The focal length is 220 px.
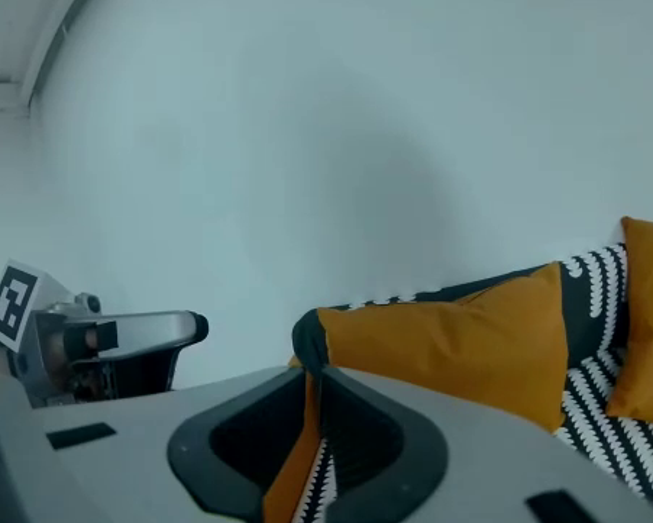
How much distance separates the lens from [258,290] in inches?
26.73

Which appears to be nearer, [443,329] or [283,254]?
[443,329]

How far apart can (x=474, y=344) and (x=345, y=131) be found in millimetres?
510

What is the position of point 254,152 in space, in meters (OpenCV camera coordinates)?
(-0.192, -0.292, 0.534)

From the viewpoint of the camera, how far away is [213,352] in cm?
87.6

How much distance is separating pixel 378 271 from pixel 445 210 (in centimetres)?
22.2

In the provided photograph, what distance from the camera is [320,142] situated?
1.600ft

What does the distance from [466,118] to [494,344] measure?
461 millimetres

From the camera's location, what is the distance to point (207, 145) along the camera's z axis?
55.7 cm

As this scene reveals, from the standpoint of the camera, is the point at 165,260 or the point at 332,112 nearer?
the point at 332,112

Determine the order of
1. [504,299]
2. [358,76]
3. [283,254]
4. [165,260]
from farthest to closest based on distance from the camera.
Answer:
[165,260] > [283,254] > [358,76] > [504,299]

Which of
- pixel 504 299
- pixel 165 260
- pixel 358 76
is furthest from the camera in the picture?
pixel 165 260

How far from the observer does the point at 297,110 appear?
0.472 m

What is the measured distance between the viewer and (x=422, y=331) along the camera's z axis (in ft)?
1.232

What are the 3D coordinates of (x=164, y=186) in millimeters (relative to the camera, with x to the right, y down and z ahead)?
(-573, -269, 645)

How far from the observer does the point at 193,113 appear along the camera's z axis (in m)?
0.530

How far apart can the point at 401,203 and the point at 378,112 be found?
216 millimetres

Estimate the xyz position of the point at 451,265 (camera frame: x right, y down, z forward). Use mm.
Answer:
(311, 11, 508)

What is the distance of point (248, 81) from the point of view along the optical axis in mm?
466

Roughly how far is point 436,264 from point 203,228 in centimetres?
70.5

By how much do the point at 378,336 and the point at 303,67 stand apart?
633 mm

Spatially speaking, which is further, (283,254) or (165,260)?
(165,260)

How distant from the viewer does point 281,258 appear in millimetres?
621
